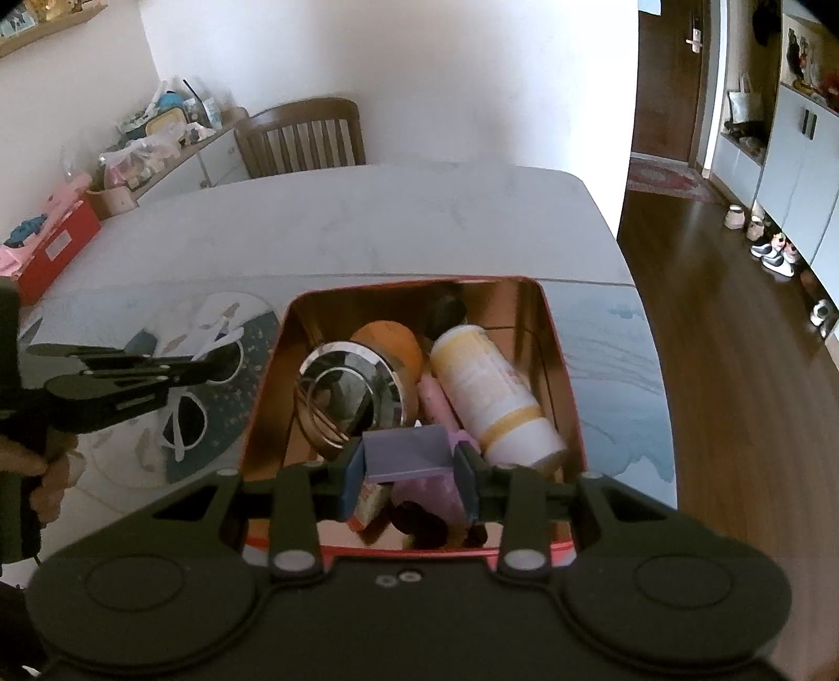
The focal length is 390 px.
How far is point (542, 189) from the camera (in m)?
0.462
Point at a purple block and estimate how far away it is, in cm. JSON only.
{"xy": [407, 451], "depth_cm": 14.1}
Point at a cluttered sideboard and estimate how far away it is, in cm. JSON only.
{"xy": [157, 142], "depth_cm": 77.8}
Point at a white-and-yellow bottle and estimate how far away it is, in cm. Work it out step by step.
Location: (486, 387)
Edges: (462, 424), (529, 384)
Size in pixels = sqrt((529 - 462)^2 + (424 - 384)^2) = 78 px
Actual size: about 4.5 cm
Depth = focal length * actual size / size in pixels = 390 * 4.5 / 78 = 22.5 cm
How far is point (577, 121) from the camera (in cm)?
94.8
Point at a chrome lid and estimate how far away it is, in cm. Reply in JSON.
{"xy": [347, 387], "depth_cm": 21.5}
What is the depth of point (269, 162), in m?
1.157
